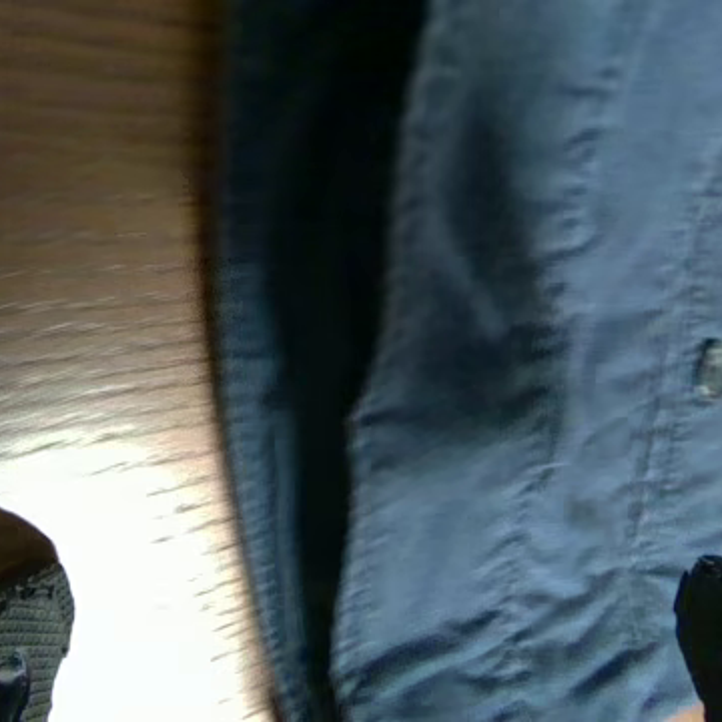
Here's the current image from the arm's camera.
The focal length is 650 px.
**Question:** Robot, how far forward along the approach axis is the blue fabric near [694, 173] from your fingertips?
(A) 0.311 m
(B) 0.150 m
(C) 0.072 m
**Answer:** (C) 0.072 m

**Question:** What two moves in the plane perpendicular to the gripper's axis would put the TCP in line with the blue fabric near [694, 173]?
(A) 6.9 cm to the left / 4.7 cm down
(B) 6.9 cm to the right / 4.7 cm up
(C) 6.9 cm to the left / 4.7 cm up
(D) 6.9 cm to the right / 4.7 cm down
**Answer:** (B) 6.9 cm to the right / 4.7 cm up

